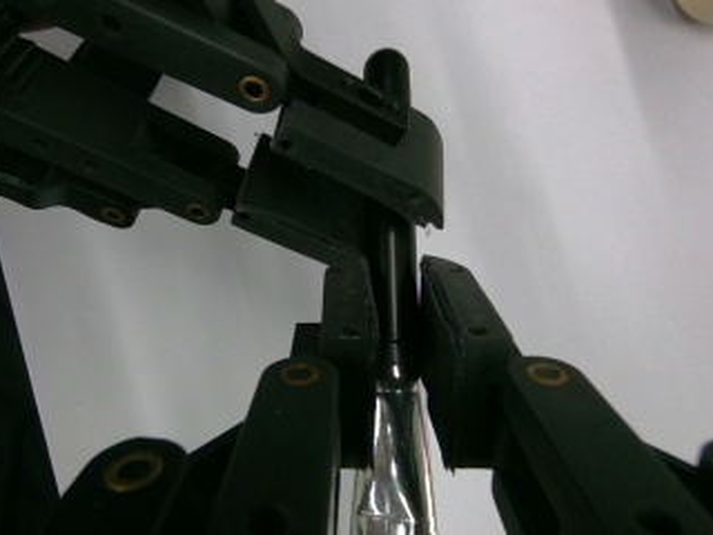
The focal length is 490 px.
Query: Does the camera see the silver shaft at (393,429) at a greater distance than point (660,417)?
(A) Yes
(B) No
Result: (B)
